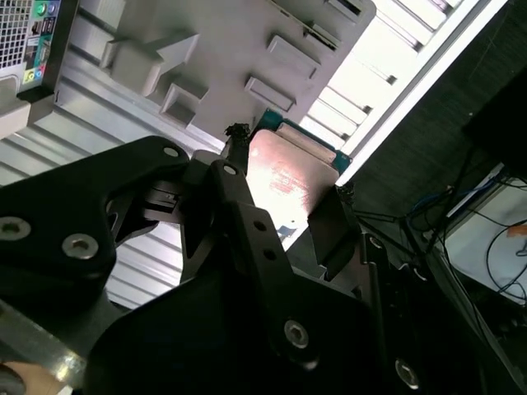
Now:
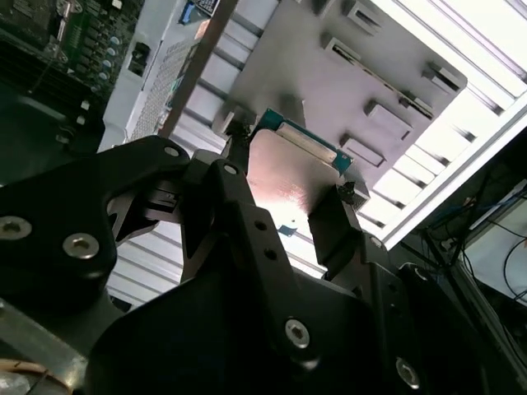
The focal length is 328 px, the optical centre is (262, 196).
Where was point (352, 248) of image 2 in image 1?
on the gripper
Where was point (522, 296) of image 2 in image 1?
[506, 289]
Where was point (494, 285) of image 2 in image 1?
[476, 277]
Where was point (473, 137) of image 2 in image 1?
[395, 80]
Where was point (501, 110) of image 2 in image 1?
[421, 46]
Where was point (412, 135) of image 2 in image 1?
[321, 74]
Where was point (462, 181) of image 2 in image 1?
[388, 131]
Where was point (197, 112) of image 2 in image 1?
[88, 52]
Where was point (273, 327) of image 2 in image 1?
on the gripper
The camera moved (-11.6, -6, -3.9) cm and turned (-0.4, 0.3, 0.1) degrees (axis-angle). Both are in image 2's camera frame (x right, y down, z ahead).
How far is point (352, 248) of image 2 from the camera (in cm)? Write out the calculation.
Same point in image 1: it moves with the camera, so can't triangulate
Depth by eye ≈ 12.1 cm
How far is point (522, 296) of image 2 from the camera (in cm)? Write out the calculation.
Same point in image 1: (506, 289)
Lens distortion: small
Corrected for the turn = (506, 289) rotated by (0.4, -0.3, -0.1) degrees = (503, 286)
Disparity in x = 503 - 522 = -19 px
Pixels from centre = 503 - 262 = 241 px
Depth = (focal length × move right - pixels from centre × move ahead) / disparity = (328 × (-11.6) - 241 × (-3.9)) / (-19) = (-3804.8 - (-939.9)) / (-19) = -2864.9 / (-19) = 150.8 cm
